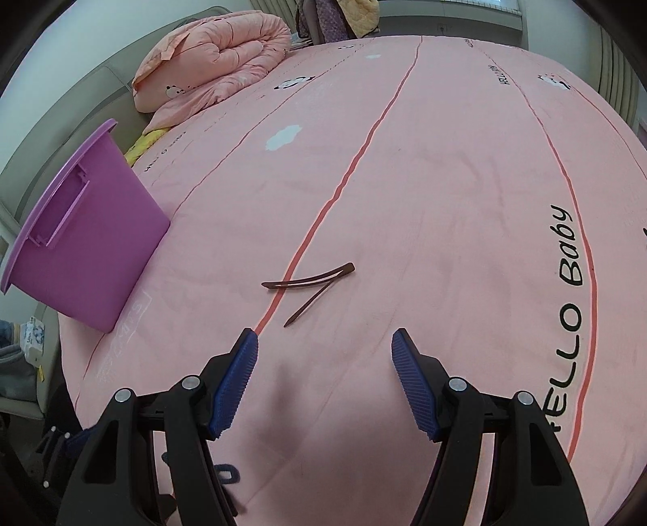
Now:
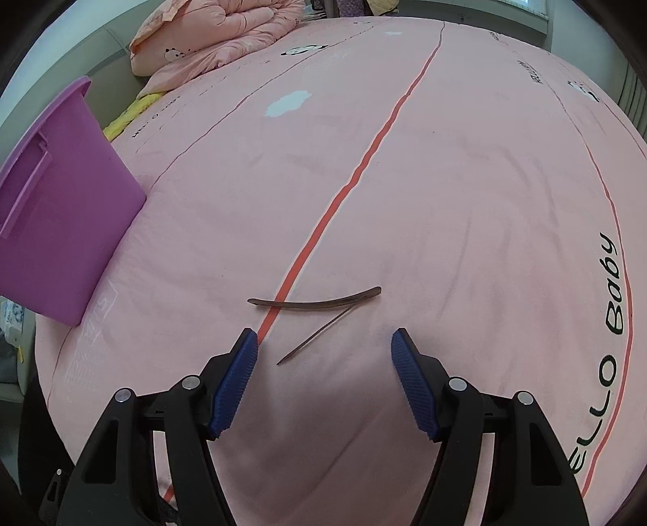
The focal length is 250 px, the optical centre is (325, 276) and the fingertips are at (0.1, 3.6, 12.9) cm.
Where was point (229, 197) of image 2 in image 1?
[243, 215]
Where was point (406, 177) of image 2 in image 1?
[376, 188]
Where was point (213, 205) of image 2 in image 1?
[231, 222]
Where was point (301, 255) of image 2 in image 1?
[298, 251]
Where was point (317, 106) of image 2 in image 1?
[307, 138]
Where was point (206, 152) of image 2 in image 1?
[219, 182]
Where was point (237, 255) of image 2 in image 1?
[253, 255]
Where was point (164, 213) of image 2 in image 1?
[190, 231]
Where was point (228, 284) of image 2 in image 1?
[246, 276]
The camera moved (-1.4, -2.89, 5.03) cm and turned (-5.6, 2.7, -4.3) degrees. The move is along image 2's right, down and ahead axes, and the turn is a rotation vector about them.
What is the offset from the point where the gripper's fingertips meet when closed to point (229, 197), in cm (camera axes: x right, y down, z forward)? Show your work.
In image 1: (243, 215)
Lens distortion: too large to triangulate
Depth ≈ 18.8 cm
Right of the camera ≈ -7.9 cm
Down from the camera ≈ -6.6 cm
From the fingertips = (right, down, depth) − fingertips = (-7.9, -6.6, 18.8) − (0.1, 3.6, 12.9) = (-8.0, -10.2, 5.9) cm
Between the fingers? no
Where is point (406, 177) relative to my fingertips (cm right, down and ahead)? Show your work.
In image 1: (376, 188)
Lens distortion: too large to triangulate
Depth ≈ 15.8 cm
Right of the camera ≈ 5.7 cm
Down from the camera ≈ -7.0 cm
From the fingertips = (right, down, depth) − fingertips = (5.7, -7.0, 15.8) − (0.1, 3.6, 12.9) = (5.6, -10.6, 2.9) cm
Between the fingers? no
